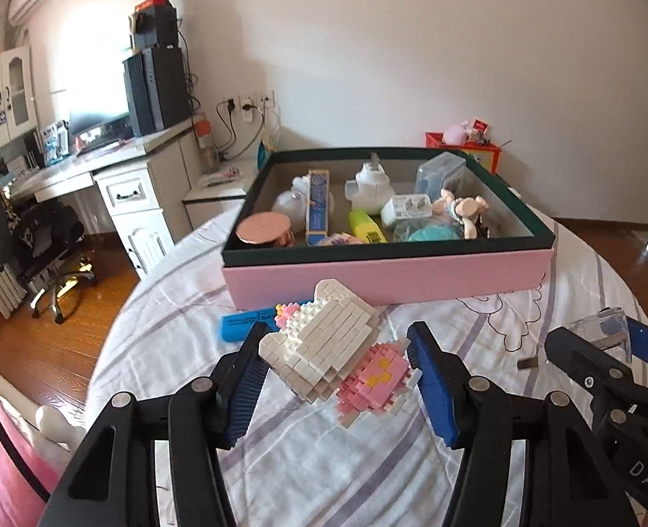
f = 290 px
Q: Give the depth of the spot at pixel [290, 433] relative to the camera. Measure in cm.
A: approximately 14.9 centimetres
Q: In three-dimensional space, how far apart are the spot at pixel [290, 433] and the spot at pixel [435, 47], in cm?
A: approximately 147.3 centimetres
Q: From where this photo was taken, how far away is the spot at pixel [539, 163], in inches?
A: approximately 50.6 inches
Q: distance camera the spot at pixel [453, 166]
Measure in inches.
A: approximately 11.9 inches
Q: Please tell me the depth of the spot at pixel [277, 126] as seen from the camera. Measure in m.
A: approximately 1.256 metres
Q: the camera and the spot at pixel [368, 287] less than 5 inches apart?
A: no
